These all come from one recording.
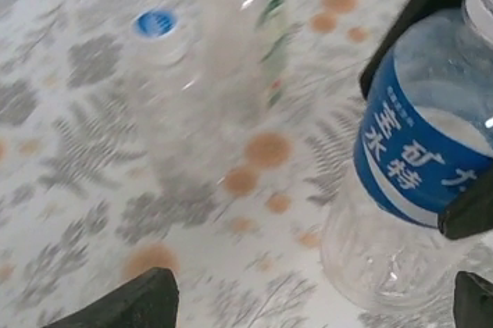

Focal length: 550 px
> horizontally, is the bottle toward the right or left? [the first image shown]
Right.
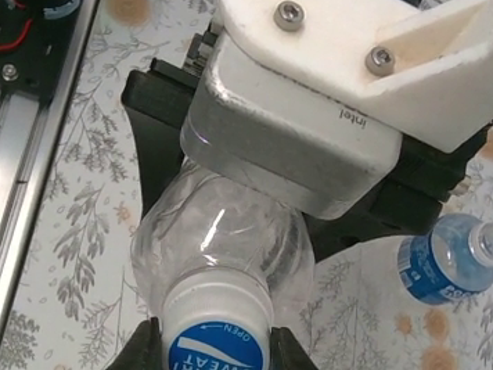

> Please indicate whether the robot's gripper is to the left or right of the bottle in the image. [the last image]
Left.
